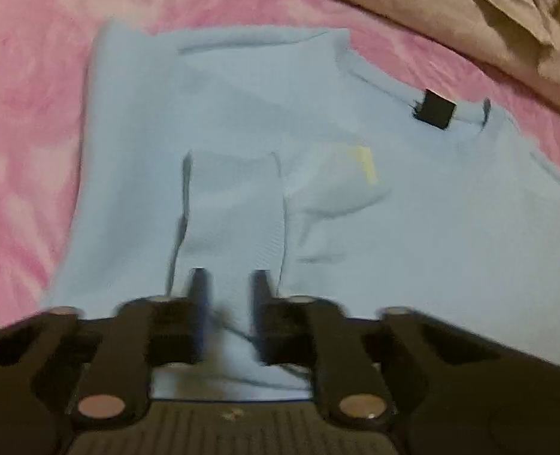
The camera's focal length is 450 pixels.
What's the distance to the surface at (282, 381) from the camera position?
I'd estimate 19.5 cm.
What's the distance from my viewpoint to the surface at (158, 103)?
Estimated at 23.4 cm.
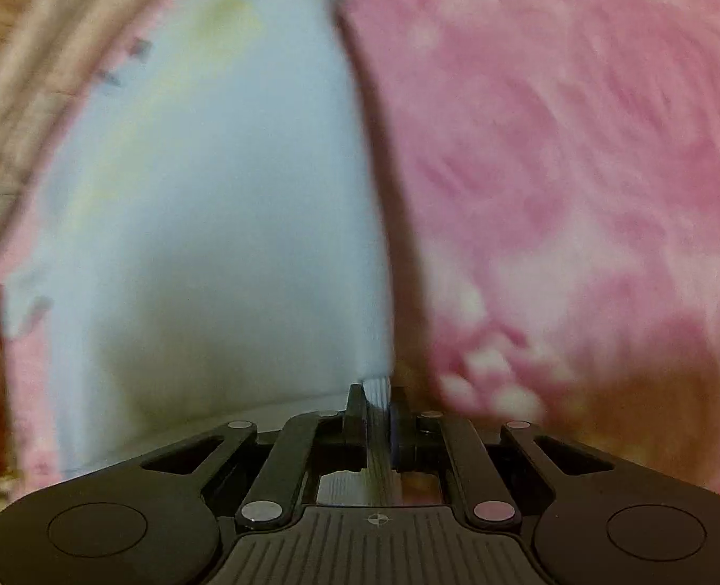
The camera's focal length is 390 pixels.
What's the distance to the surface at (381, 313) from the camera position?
I'd estimate 17.5 cm.
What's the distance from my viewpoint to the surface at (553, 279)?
Estimated at 15.8 cm.
